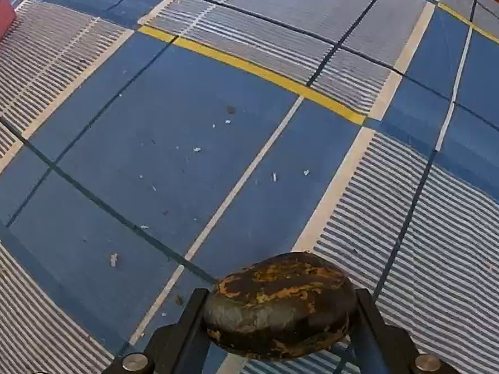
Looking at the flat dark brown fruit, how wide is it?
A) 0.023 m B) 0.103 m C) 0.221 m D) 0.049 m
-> D
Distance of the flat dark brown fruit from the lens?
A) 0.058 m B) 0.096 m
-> B
